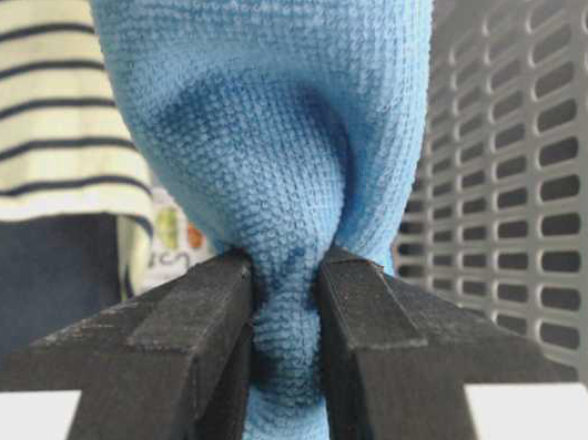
The depth of pixel <97, 195> exceeds that of the blue cloth at pixel <259, 109> by 0.209 meters.
From the lens, pixel <14, 313> is about 0.383 meters away.
The actual distance between the blue cloth at pixel <259, 109> and pixel <53, 277> is close to 0.286 meters.
